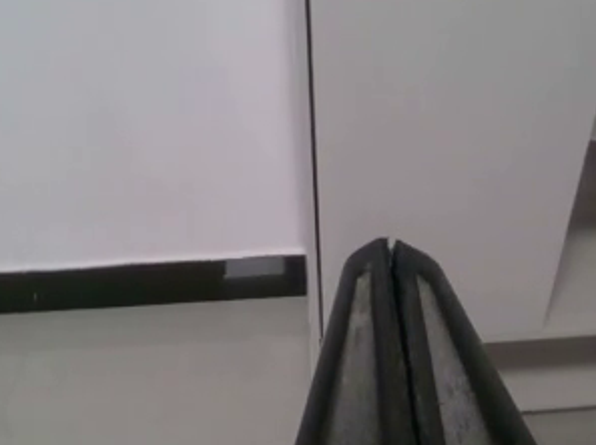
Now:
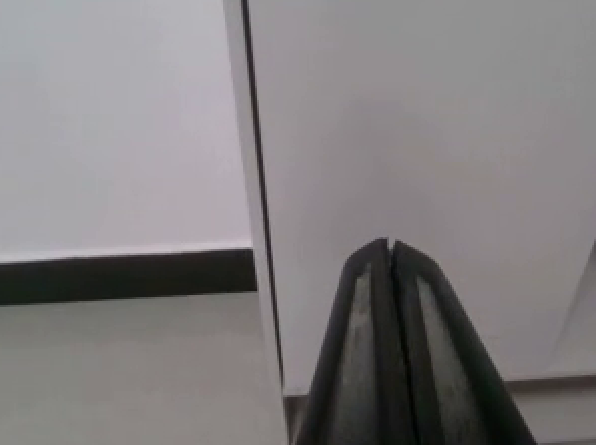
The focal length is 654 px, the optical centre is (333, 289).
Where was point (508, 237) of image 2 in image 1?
[505, 204]
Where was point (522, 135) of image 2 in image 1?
[511, 118]
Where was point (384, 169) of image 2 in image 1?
[410, 145]
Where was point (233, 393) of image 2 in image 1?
[275, 374]
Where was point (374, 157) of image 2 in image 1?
[403, 136]
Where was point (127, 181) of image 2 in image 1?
[186, 194]
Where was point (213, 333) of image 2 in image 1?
[255, 327]
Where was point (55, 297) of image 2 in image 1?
[117, 300]
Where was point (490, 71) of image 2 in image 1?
[486, 69]
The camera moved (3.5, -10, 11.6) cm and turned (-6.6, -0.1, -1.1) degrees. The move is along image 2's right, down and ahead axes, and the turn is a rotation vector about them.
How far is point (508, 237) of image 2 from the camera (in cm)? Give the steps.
In image 1: (505, 204)
Lens distortion: small
Without the rotation = (505, 204) rotated by (6.6, 0.1, 1.1) degrees = (512, 129)
Parallax in y = 129 − 237 = -108 px
Pixels from centre = 129 − 289 = -160 px
Depth = (focal length × move down − pixels from centre × move ahead) / parallax = (654 × (-10) − (-160) × 11.6) / (-108) = (-6540 − (-1856)) / (-108) = -4684 / (-108) = 43.4 cm
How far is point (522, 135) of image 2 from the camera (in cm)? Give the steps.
In image 1: (511, 118)
Lens distortion: small
Without the rotation = (511, 118) rotated by (6.6, 0.1, 1.1) degrees = (523, 38)
Parallax in y = 38 − 135 = -97 px
Pixels from centre = 38 − 289 = -251 px
Depth = (focal length × move down − pixels from centre × move ahead) / parallax = (654 × (-10) − (-251) × 11.6) / (-97) = (-6540 − (-2911.6)) / (-97) = -3628.4 / (-97) = 37.4 cm
